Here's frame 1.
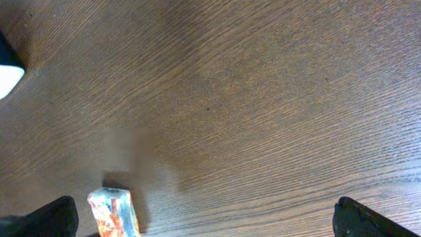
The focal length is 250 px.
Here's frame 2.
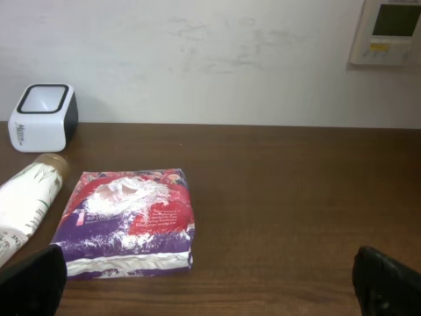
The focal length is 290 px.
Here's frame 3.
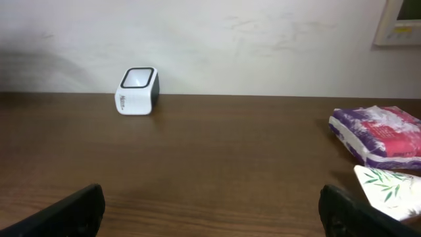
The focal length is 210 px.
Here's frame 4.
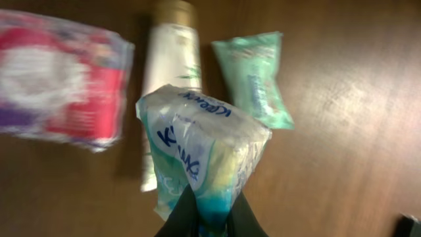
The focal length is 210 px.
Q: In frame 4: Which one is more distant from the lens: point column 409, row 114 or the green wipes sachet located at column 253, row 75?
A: Point column 409, row 114
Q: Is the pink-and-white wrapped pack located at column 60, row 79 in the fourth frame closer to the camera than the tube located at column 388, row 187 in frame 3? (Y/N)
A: Y
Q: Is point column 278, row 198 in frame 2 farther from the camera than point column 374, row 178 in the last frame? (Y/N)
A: Y
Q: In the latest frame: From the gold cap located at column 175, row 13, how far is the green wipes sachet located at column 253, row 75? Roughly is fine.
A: 12 cm
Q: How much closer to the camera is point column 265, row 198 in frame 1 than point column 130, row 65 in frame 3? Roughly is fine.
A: 37 cm
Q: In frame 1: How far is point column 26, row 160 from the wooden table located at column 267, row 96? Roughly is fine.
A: 37 cm
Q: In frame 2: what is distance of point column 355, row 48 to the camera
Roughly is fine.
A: 57 cm
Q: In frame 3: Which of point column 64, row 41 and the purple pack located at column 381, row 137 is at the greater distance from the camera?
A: Point column 64, row 41
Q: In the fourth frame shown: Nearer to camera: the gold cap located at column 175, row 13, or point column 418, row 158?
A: The gold cap located at column 175, row 13
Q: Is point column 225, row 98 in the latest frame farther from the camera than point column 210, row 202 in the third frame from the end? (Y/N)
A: N
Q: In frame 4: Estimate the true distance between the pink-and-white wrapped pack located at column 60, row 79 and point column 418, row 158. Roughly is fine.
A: 49 cm
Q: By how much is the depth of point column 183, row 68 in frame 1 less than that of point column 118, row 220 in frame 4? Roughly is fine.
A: 4 cm
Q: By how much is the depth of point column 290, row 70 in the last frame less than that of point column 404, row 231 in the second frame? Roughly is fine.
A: 7 cm
